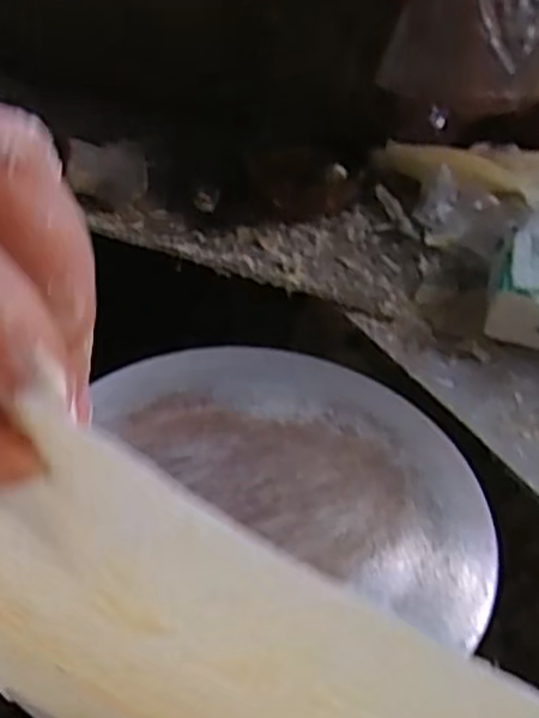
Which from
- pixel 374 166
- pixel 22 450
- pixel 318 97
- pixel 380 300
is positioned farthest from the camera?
pixel 318 97

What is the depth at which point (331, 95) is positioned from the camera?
50.68 inches

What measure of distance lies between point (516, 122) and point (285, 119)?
44.0 cm

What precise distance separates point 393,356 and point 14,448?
2.146 ft

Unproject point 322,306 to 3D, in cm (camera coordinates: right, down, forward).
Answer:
(5.5, -5.3, 80.2)

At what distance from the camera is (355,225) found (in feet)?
2.924

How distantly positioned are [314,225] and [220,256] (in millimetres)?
119

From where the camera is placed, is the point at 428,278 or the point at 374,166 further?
the point at 374,166

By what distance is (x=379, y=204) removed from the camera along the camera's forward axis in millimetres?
917

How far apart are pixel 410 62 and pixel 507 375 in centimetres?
32.6

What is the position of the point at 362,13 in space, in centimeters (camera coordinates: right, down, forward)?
(13.5, -50.2, 117.1)

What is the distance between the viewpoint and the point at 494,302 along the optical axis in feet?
2.456

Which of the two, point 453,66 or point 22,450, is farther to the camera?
point 453,66

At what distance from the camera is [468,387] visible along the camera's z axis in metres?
0.727

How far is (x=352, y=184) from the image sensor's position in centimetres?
85.3

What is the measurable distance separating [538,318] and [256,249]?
0.972ft

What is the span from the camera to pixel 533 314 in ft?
2.404

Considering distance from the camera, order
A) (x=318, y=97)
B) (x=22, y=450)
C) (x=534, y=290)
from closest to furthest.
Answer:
1. (x=22, y=450)
2. (x=534, y=290)
3. (x=318, y=97)

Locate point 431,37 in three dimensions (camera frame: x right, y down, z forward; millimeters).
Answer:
(160, -316, 792)

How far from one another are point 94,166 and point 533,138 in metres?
0.565

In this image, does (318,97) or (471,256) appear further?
(318,97)

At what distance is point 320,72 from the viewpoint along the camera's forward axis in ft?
4.146

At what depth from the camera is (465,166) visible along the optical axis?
87.0 centimetres
